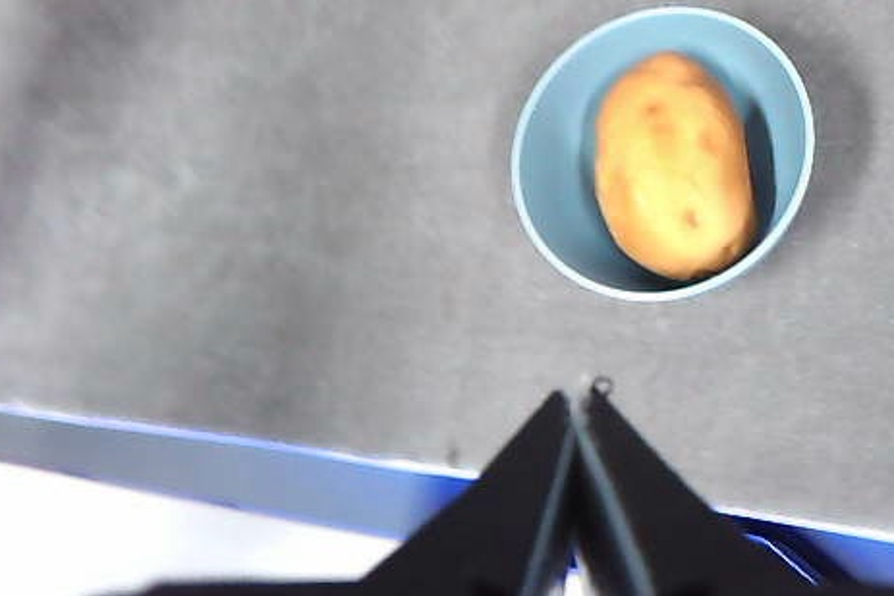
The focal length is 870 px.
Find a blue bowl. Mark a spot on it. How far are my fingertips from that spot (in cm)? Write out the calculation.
Where the fingertips would meet: pixel (578, 411), depth ≈ 13.4 cm
Blue bowl: pixel (553, 145), depth ≈ 37.5 cm
Ahead = object depth - fingertip depth = 37.5 - 13.4 = 24.1 cm
Right of the fingertips ≈ -1.1 cm
Down from the fingertips ≈ -6.9 cm
Distance = √(ahead² + right² + down²) = √(24.1² + (-1.1)² + (-6.9)²) = 25.1 cm
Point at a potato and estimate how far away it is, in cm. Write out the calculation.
Location: (672, 184)
Edges: (596, 176), (745, 156)
Apparent size = √((745 - 596)² + (176 - 156)²) = 150 px
Actual size ≈ 5.9 cm
Distance from the camera = focal length · actual size / apparent size = 870 · 5.9 / 150 = 34.2 cm
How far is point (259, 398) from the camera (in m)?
0.439
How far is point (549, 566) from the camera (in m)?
0.097
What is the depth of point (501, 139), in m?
0.429
